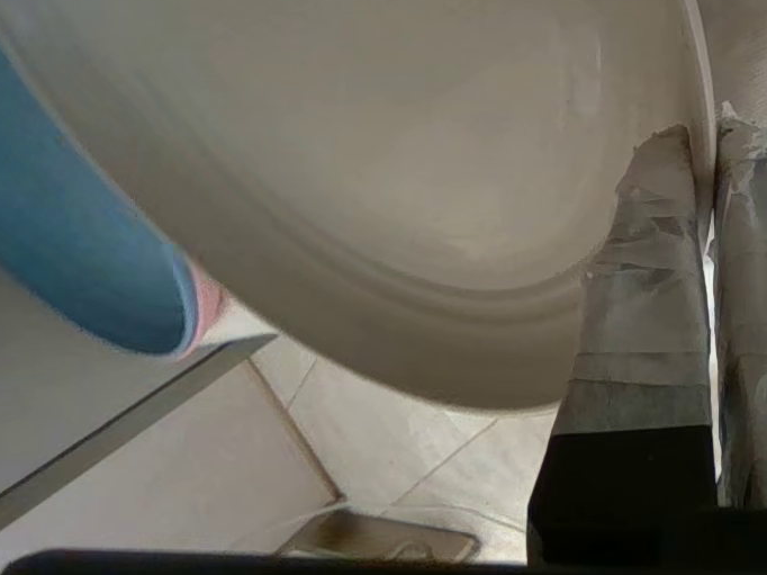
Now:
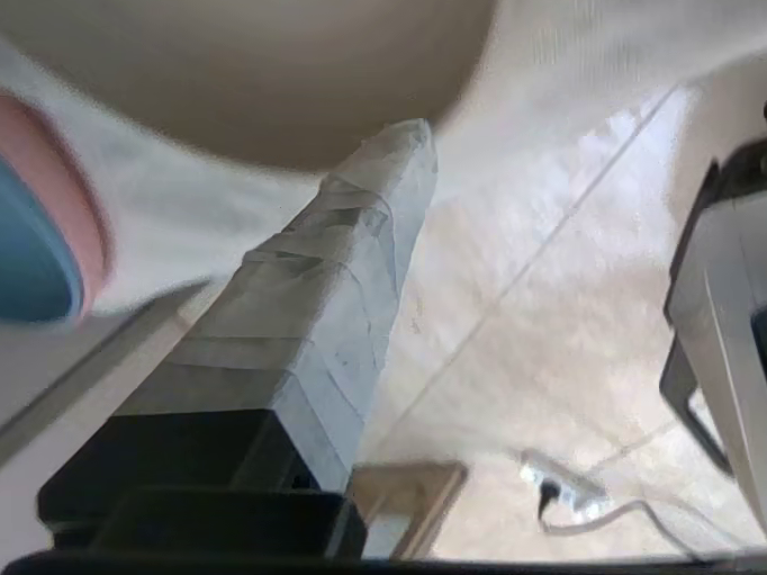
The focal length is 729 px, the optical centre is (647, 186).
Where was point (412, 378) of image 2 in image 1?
[445, 440]
